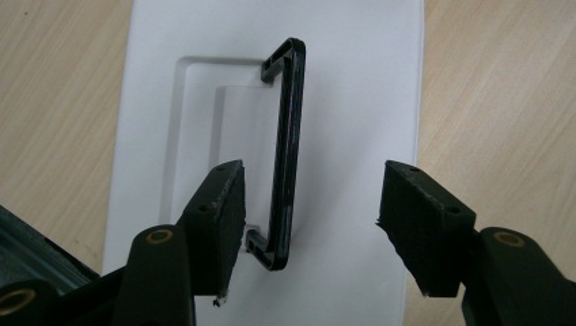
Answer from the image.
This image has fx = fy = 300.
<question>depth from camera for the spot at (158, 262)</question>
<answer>6 centimeters</answer>
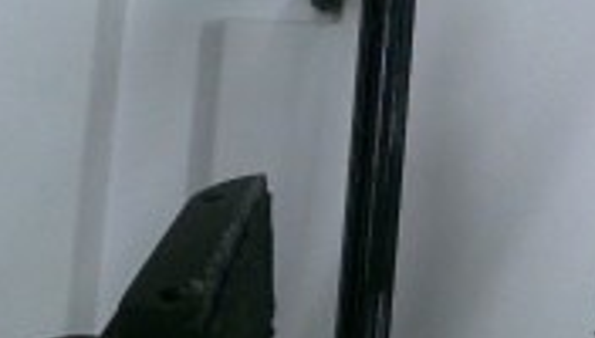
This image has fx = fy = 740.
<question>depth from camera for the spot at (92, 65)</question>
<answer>18 centimeters</answer>
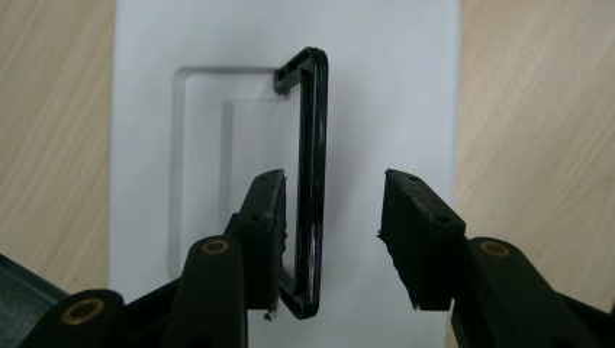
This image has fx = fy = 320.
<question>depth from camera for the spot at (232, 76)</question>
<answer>16 centimeters</answer>
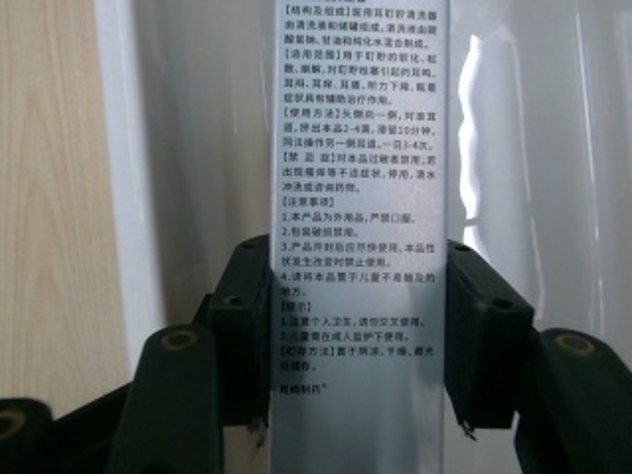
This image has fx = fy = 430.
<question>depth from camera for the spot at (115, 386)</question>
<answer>21 centimeters</answer>
